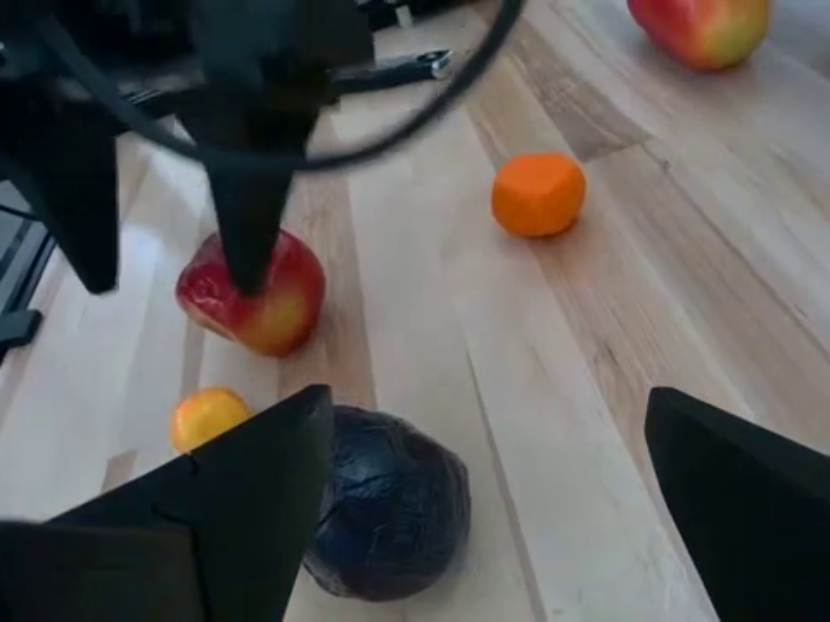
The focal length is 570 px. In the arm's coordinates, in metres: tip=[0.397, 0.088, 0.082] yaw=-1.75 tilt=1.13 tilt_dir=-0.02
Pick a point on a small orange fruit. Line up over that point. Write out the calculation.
Small orange fruit: at (213, 408)
Going straight down, the gripper lands at: (565, 570)
Gap right in the image ≈ -0.129 m
Gap up in the image ≈ 0.066 m
Image right, in the arm's axes = (cos(yaw), sin(yaw)) = (cos(-1.75), sin(-1.75)) = (-0.178, -0.984)
Image up, in the arm's axes = (-sin(yaw), cos(yaw)) = (0.984, -0.178)
Move = gap right · image right + gap up · image up = -0.129 · (-0.178, -0.984) + 0.066 · (0.984, -0.178) = (0.088, 0.115) m
New position = tip + move = (0.397, 0.088) + (0.088, 0.115) = (0.485, 0.203) m
Length of the move = √(0.088² + 0.115²) = 0.145 m
Lined up before moving (within 0.02 m)? 0.145 ≥ 0.02, so no
